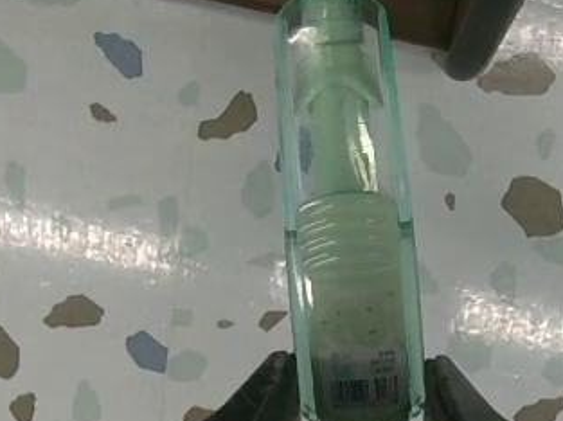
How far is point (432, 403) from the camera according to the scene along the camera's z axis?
12.0 cm

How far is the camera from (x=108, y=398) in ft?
0.779

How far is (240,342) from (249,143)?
0.063 metres

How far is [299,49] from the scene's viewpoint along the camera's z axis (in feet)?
0.444

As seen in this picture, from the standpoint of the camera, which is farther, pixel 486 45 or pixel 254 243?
pixel 254 243

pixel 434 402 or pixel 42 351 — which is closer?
pixel 434 402

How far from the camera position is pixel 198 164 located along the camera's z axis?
216 mm

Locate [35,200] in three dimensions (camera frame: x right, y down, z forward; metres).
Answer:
(-0.074, -0.002, 0.225)

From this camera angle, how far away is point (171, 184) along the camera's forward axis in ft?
0.715

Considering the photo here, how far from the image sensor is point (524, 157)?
20.1 cm

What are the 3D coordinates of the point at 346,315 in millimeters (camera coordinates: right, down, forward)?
(12, 20, 131)

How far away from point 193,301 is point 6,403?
0.250 ft

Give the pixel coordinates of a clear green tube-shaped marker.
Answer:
[351, 231]

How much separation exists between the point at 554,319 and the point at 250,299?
0.312 ft

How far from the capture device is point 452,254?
0.691 ft

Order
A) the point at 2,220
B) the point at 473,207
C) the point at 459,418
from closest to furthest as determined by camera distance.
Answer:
1. the point at 459,418
2. the point at 473,207
3. the point at 2,220

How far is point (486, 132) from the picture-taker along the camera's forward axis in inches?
7.92

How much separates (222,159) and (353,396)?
102 mm
